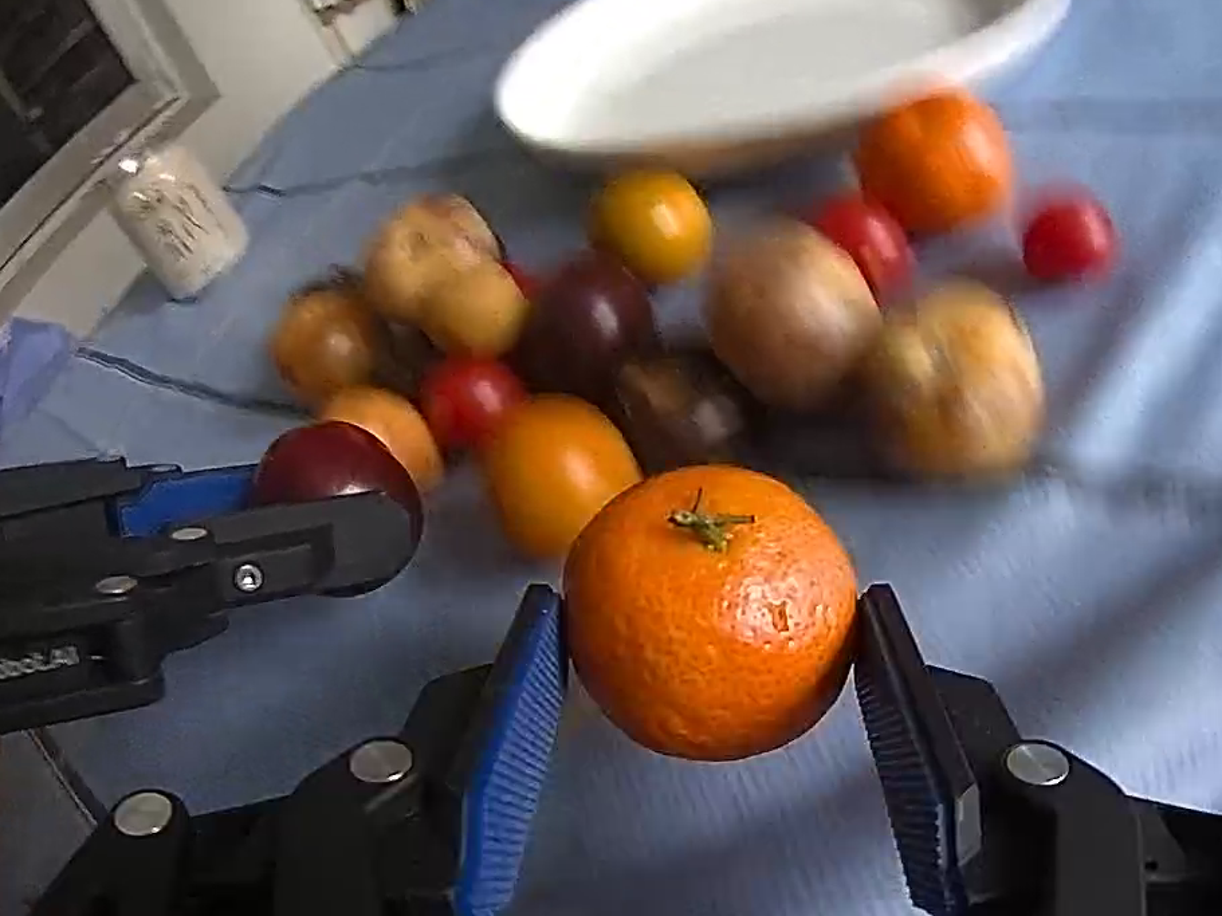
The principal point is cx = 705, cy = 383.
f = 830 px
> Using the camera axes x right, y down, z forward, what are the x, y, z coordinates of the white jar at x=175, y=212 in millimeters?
(-310, -107, 394)
